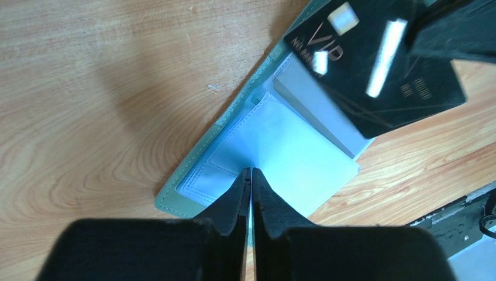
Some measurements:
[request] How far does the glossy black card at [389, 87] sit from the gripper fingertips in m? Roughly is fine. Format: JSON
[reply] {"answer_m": 0.09}
